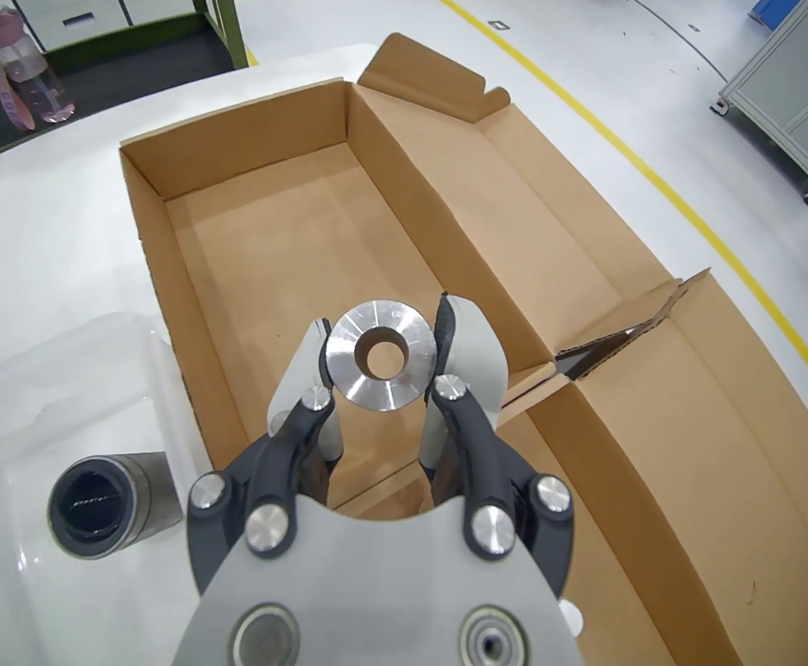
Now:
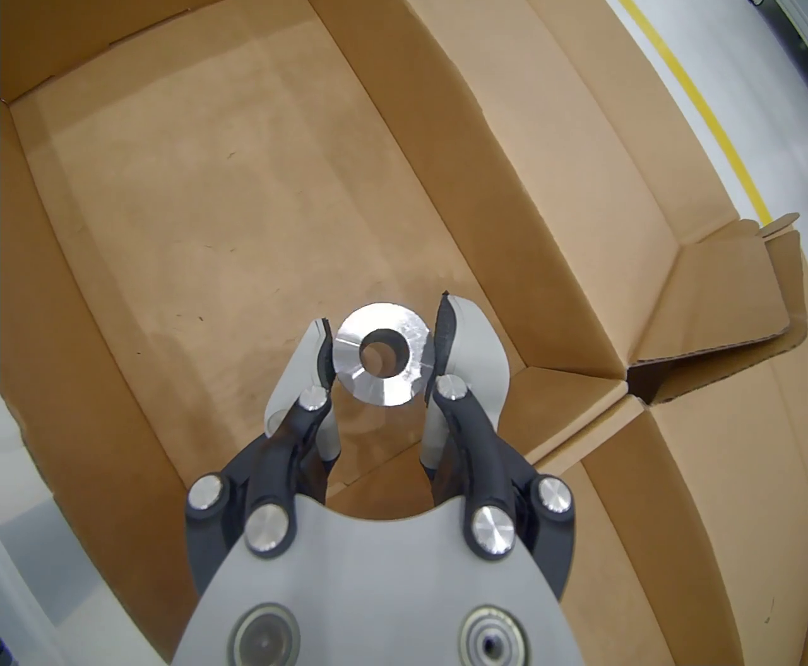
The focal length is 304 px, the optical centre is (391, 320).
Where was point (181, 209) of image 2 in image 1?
[273, 270]
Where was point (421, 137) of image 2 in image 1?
[423, 231]
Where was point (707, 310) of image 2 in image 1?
[614, 324]
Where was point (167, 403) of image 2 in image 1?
[248, 392]
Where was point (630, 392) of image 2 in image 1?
[558, 372]
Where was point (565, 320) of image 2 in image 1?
[515, 331]
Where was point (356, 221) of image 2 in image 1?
[381, 280]
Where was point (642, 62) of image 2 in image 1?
[578, 179]
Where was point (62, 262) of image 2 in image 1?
[192, 297]
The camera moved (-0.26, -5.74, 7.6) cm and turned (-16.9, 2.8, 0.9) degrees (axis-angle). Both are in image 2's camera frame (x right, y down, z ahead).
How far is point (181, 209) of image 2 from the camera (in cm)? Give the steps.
Same point in image 1: (273, 270)
Lens distortion: small
Corrected for the turn = (273, 270) rotated by (16.9, -2.8, -0.9) degrees = (241, 170)
Parallax in x = 241 − 181 = 60 px
Pixels from centre = 241 − 391 = -150 px
Depth = (focal length × move right − pixels from centre × move ahead) / parallax = (304 × (-0.26) − (-150) × 7.6) / 60 = (-79.04 − (-1140)) / 60 = 1060.96 / 60 = 17.7 cm
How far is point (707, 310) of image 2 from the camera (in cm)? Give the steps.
Same point in image 1: (614, 324)
Lens distortion: too large to triangulate
Estimated depth ≈ 13.5 cm
